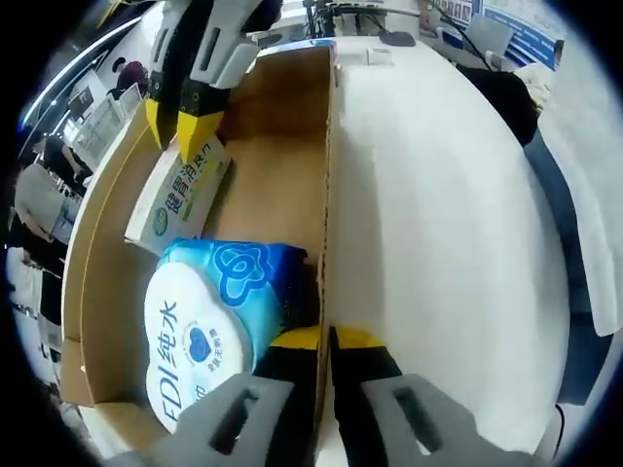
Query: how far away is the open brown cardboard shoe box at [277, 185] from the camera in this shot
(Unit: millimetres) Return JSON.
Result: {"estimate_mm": 173}
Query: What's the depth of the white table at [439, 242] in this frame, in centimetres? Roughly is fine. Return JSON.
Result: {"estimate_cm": 14}
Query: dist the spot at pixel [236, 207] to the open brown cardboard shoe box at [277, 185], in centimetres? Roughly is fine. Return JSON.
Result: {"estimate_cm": 4}
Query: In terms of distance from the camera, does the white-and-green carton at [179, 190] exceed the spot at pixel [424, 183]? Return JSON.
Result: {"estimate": false}
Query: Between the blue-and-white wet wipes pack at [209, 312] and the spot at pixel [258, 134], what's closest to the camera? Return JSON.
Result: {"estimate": "blue-and-white wet wipes pack at [209, 312]"}
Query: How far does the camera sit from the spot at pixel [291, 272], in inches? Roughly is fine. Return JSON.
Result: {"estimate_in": 4}
